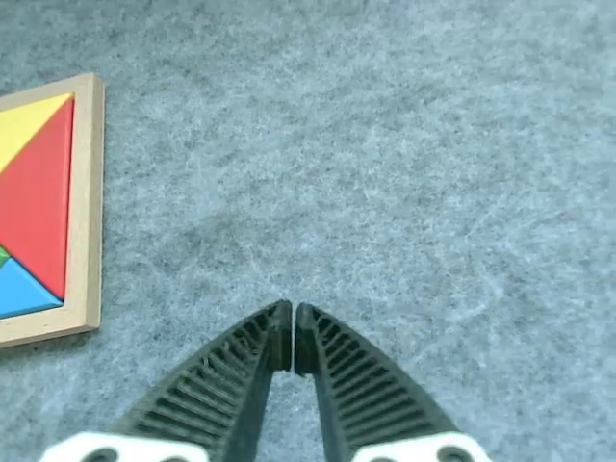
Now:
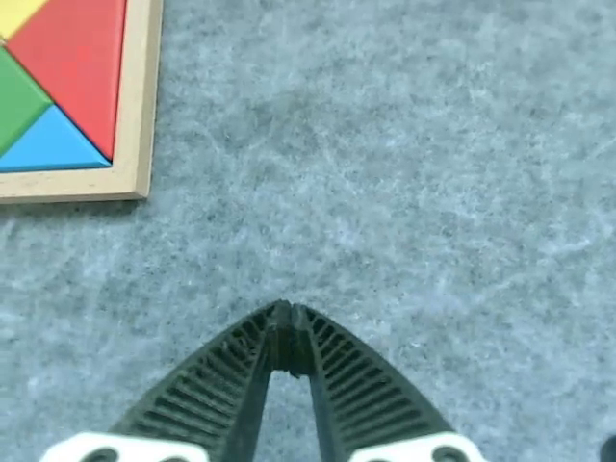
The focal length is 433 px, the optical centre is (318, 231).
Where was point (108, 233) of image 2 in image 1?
[64, 366]
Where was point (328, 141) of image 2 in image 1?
[253, 252]
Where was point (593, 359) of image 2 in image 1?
[512, 413]
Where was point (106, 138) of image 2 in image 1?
[57, 280]
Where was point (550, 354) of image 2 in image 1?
[472, 415]
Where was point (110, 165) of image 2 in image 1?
[62, 304]
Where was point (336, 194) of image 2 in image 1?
[264, 298]
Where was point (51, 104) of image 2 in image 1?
[8, 258]
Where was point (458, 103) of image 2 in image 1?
[357, 203]
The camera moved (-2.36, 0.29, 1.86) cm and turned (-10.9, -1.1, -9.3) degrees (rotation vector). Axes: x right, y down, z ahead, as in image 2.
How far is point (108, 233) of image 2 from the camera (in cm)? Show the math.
Match in image 1: (64, 366)
Lens distortion: small
With the camera's turn undone = (64, 366) rotated by (10.9, 1.1, 9.3) degrees = (71, 239)
Parallax in x = 71 − 108 = -37 px
Pixels from centre = 71 − 318 = -247 px
Depth = (focal length × move right − pixels from centre × move ahead) / parallax = (433 × (-2.36) − (-247) × 1.86) / (-37) = (-1021.88 − (-459.42)) / (-37) = -562.46 / (-37) = 15.2 cm
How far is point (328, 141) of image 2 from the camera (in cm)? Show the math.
Match in image 1: (253, 252)
Lens distortion: small
With the camera's turn undone = (253, 252) rotated by (10.9, 1.1, 9.3) degrees = (265, 159)
Parallax in x = 265 − 328 = -63 px
Pixels from centre = 265 − 318 = -53 px
Depth = (focal length × move right − pixels from centre × move ahead) / parallax = (433 × (-2.36) − (-53) × 1.86) / (-63) = (-1021.88 − (-98.58)) / (-63) = -923.3 / (-63) = 14.7 cm
